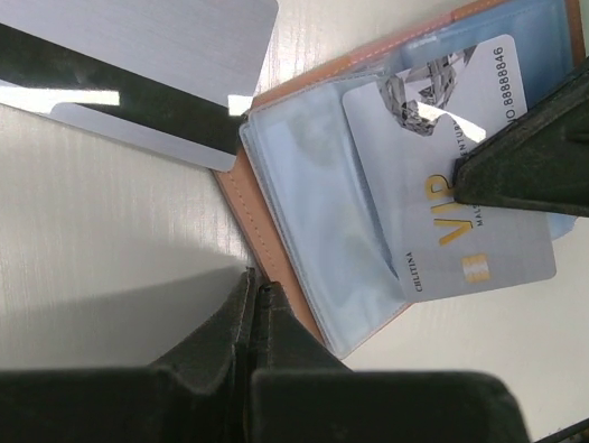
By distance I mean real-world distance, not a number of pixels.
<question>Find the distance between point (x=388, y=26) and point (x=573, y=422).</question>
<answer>28.2 centimeters.</answer>
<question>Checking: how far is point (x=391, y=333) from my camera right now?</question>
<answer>18.8 centimeters.</answer>
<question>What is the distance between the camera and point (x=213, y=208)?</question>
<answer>13.9 centimeters.</answer>
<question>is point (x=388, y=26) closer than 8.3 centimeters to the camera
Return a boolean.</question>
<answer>False</answer>
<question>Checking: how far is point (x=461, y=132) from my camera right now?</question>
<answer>14.4 centimeters.</answer>
